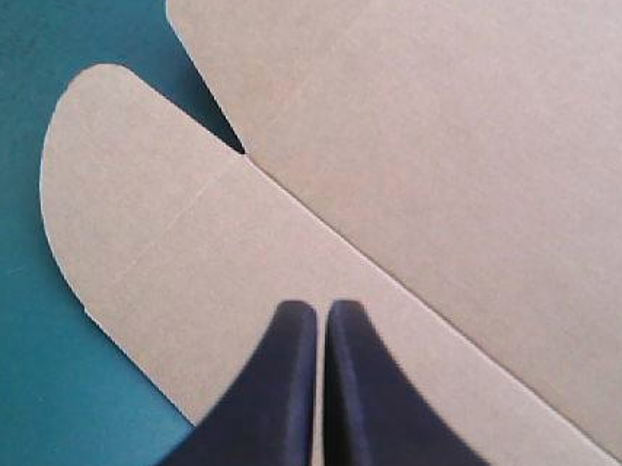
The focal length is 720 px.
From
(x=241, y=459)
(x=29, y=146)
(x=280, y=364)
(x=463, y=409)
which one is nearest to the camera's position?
(x=241, y=459)

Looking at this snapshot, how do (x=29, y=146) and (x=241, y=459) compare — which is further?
(x=29, y=146)

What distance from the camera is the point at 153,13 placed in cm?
40.7

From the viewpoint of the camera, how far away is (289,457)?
77 mm

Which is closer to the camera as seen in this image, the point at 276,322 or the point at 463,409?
the point at 276,322

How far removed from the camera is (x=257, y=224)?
1.048 ft

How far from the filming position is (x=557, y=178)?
0.29 metres

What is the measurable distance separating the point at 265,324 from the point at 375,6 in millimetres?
150

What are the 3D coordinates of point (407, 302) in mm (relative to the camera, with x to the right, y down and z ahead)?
(39, 28, 299)

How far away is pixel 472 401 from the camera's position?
11.30 inches

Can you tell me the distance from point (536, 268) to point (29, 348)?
0.701 feet

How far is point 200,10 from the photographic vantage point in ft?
1.14

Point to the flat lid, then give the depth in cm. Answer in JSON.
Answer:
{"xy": [503, 139], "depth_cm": 29.9}

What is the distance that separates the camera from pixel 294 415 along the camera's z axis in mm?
86

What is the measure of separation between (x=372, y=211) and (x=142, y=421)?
127mm

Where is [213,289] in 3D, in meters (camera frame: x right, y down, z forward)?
(-0.042, 0.024, 0.317)

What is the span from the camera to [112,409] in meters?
0.30

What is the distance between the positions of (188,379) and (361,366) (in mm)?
224
